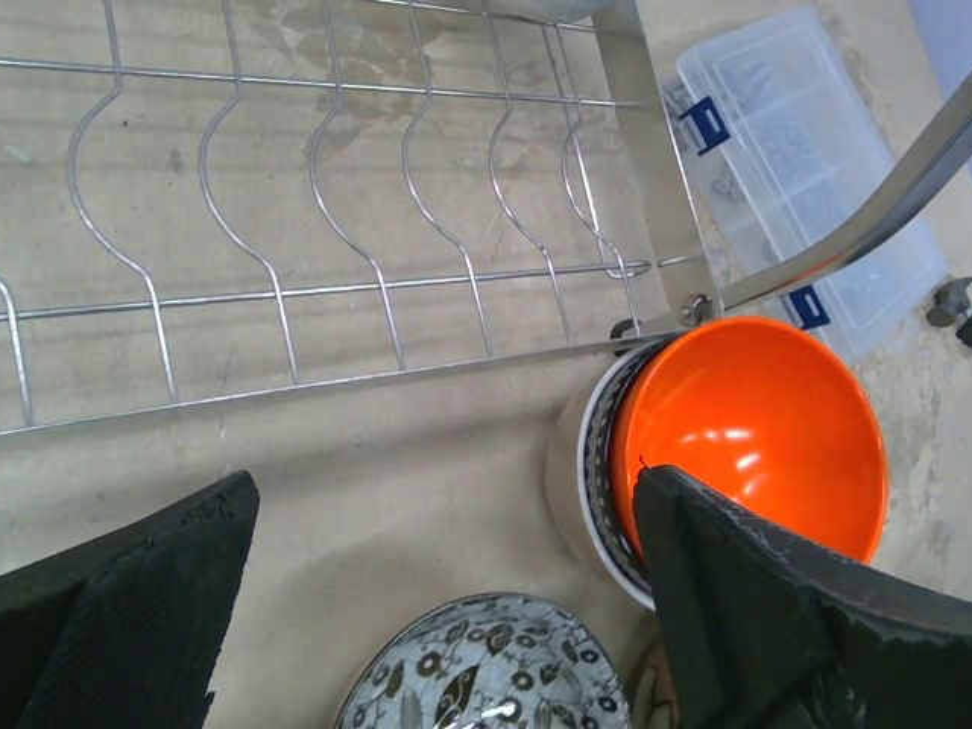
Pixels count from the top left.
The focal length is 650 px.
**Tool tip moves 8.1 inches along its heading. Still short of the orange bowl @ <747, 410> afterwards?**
nope

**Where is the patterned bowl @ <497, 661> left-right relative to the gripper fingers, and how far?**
Roughly 0.4 inches to the right.

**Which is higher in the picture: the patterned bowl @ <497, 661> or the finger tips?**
In the picture, the finger tips appear higher than the patterned bowl @ <497, 661>.

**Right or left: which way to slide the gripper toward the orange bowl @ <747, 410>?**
It's right for the orange bowl @ <747, 410>.

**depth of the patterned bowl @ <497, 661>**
Close to 8.7 inches.

